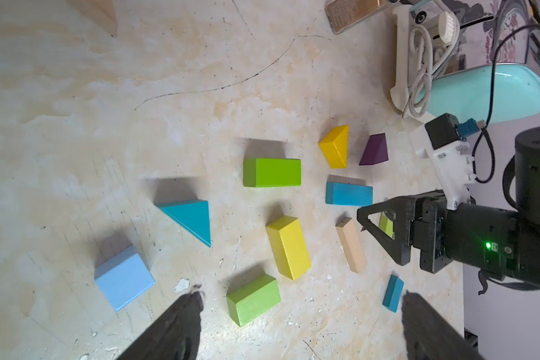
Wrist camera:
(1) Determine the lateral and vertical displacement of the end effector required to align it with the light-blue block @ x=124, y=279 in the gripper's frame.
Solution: 129 mm left, then 74 mm down
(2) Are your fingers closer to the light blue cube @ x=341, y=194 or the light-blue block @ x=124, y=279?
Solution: light-blue block
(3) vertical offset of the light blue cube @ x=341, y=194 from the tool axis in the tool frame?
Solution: 115 mm down
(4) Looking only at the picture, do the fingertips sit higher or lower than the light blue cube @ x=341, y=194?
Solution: lower
